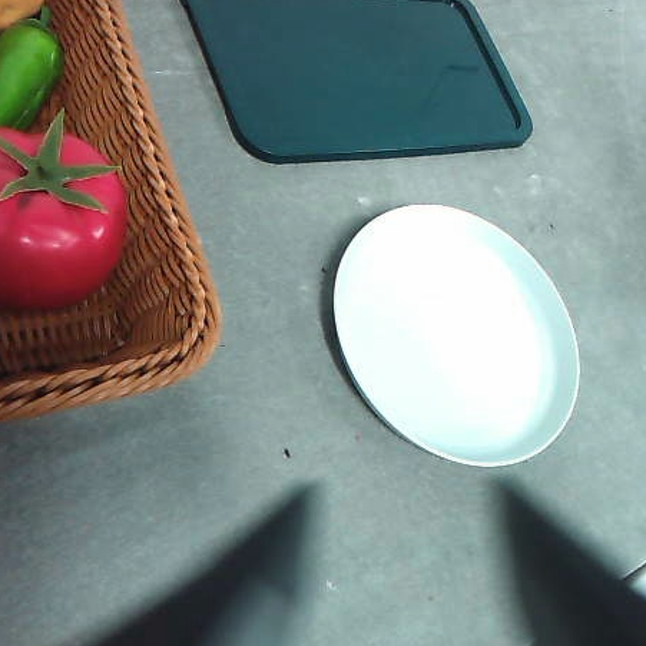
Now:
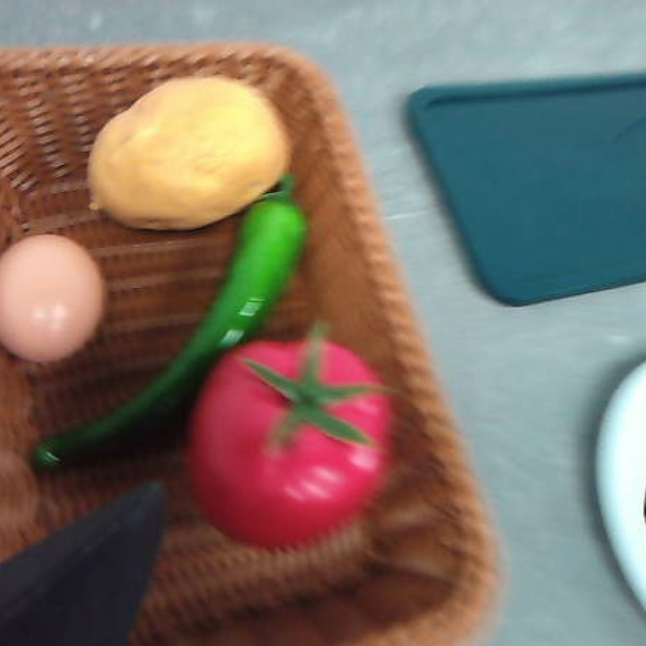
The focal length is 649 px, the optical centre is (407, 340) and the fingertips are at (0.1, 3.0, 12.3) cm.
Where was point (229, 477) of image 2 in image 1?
out of view
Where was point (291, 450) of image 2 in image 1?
[26, 209]
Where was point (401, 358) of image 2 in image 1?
[148, 164]
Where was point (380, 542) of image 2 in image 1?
[127, 327]
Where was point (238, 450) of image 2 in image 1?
out of view
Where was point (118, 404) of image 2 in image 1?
out of view
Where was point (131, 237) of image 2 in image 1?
out of view
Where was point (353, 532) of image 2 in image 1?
[103, 322]
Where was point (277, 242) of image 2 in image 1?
[31, 61]
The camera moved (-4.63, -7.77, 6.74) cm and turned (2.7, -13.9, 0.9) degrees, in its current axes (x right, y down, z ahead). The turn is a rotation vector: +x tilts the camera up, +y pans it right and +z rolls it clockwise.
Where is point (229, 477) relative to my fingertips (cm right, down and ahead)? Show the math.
Same point in image 1: out of view, so can't triangulate
Depth ~ 22.9 cm
Right of the camera = (x - centre x) * depth / focal length = (229 - 407) * 22.9 / 649 = -6.3 cm
Down from the camera = (y - centre y) * depth / focal length = (477 - 340) * 22.9 / 649 = 4.8 cm
From the fingertips = (right, down, depth) - fingertips = (-6.3, 4.8, 22.9) - (0.1, 3.0, 12.3) = (-6.4, 1.8, 10.6) cm
Between the fingers? no
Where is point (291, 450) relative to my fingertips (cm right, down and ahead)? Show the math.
Same point in image 1: (26, 209)
Lens distortion: small
Without the rotation = (26, 209) rotated by (-2.7, 13.9, -0.9) degrees = (215, 256)
Disparity in y = 256 - 450 = -194 px
Pixels from centre = 256 - 340 = -84 px
Depth = (focal length * move down - pixels from centre * move ahead) / disparity = (649 * (-7.77) - (-84) * 6.74) / (-194) = (-5042.73 - (-566.16)) / (-194) = -4476.57 / (-194) = 23.1 cm
Right of the camera = (x - centre x) * depth / focal length = (291 - 407) * 23.1 / 649 = -4.1 cm
Down from the camera = (y - centre y) * depth / focal length = (450 - 340) * 23.1 / 649 = 3.9 cm
From the fingertips = (right, down, depth) - fingertips = (-4.1, 3.9, 23.1) - (0.1, 3.0, 12.3) = (-4.2, 0.9, 10.8) cm
Between the fingers? no
